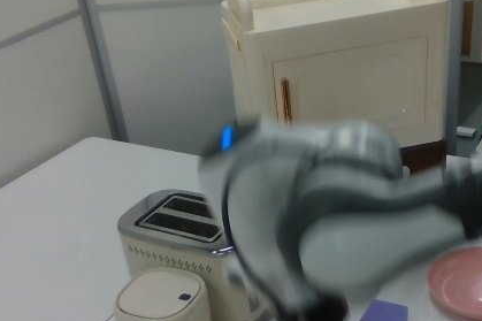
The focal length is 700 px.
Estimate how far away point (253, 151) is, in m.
0.591
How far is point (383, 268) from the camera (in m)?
0.529
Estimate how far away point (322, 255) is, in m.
0.520
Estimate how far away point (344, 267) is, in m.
0.523
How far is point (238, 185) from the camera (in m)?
0.599
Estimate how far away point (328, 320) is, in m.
0.692
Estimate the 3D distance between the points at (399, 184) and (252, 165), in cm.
13.5
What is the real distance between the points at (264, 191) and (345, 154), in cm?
8.3
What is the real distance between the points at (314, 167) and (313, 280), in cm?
9.2
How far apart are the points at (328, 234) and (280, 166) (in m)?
0.115
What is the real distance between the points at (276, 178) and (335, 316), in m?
0.168
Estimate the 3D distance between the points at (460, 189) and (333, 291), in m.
0.125
